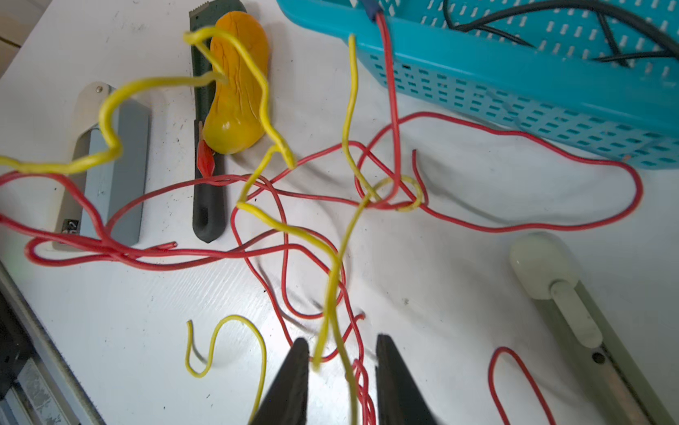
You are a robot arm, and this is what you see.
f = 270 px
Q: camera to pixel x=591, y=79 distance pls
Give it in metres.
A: ~0.088 m
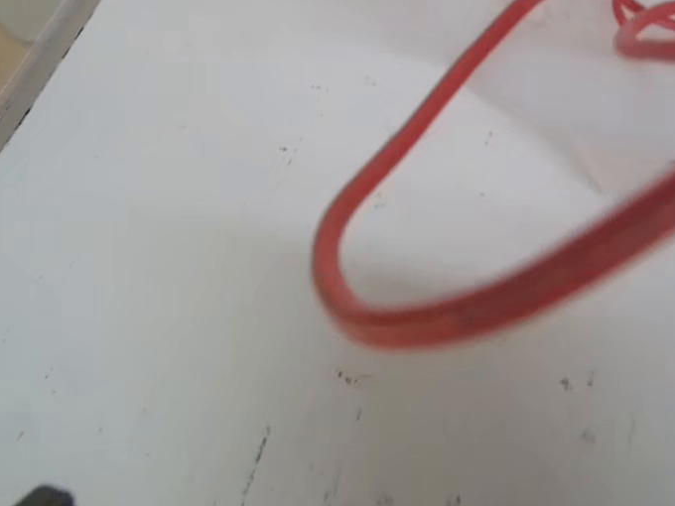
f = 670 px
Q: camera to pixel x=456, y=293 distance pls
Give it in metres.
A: ~0.197 m
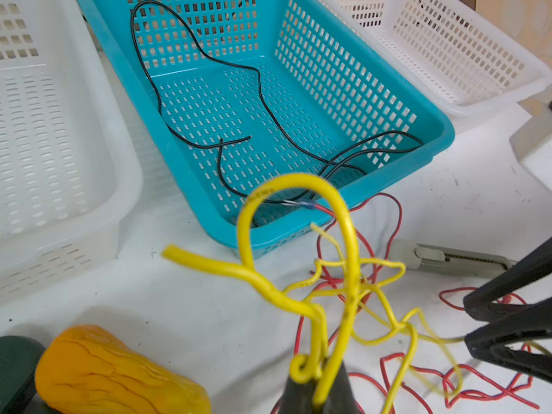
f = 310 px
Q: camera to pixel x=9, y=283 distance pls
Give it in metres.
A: ~0.226 m
